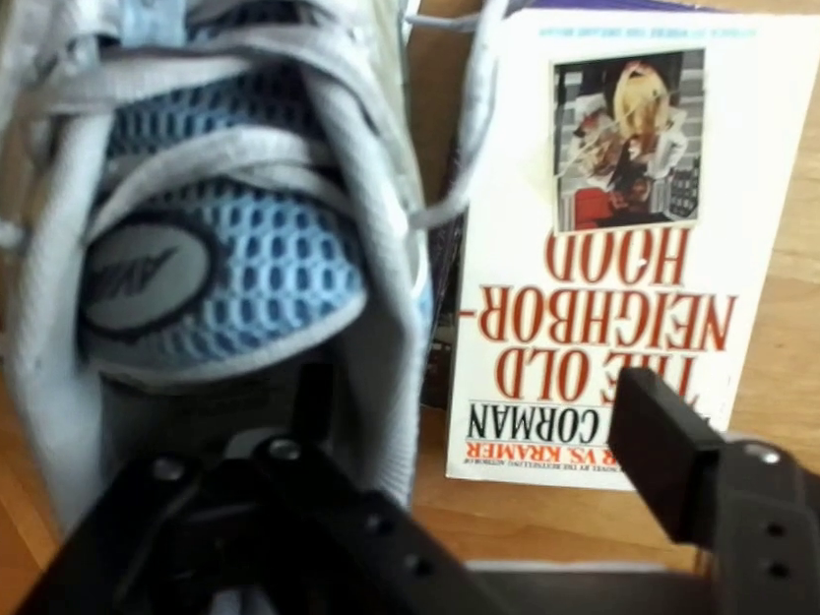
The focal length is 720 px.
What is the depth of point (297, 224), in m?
0.102
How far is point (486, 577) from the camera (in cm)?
9.5
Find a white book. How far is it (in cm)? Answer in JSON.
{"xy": [654, 99], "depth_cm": 23.5}
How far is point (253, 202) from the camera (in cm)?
10.3
